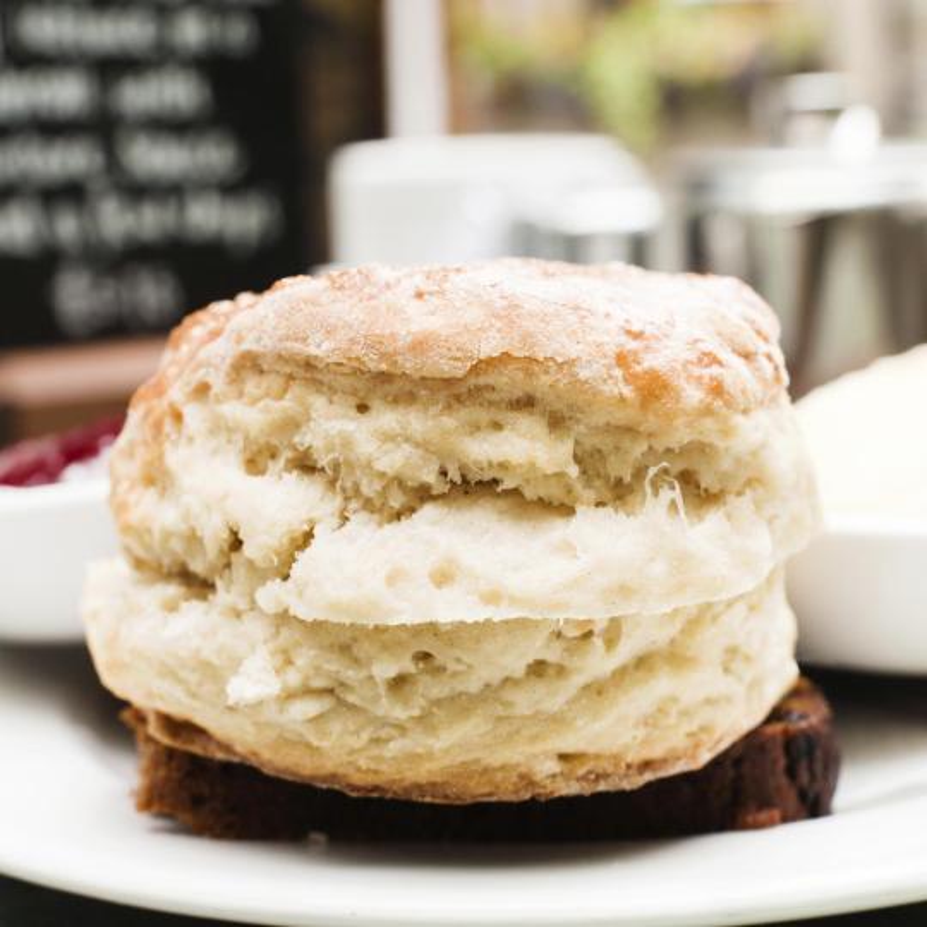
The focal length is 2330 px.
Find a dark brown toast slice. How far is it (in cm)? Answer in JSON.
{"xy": [651, 809], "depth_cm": 25.4}
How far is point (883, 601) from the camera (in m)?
0.28
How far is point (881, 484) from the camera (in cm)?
30.0
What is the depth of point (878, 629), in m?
0.29
